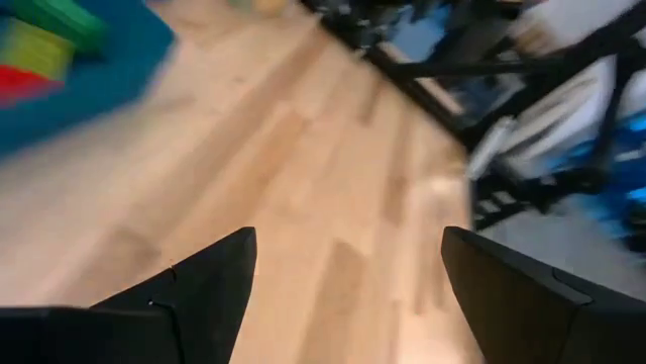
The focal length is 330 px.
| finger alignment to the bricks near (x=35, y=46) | 24 centimetres left, 7 centimetres up |
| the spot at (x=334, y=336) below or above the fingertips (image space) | below |
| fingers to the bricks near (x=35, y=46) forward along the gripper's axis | 18 centimetres |
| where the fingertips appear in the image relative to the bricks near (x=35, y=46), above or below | below |
